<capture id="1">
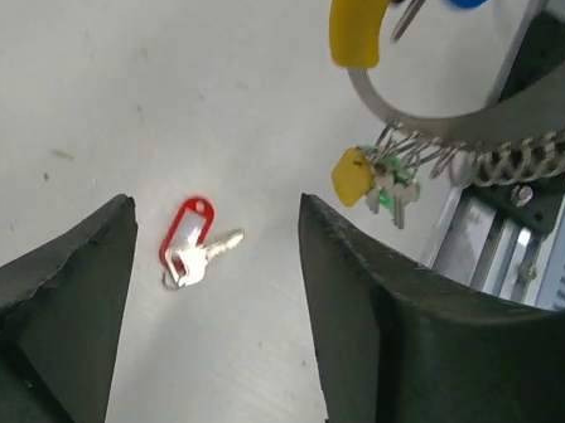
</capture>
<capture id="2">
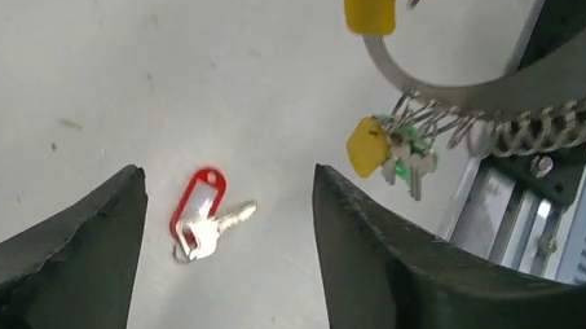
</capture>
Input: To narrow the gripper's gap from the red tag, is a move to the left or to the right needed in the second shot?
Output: Left.
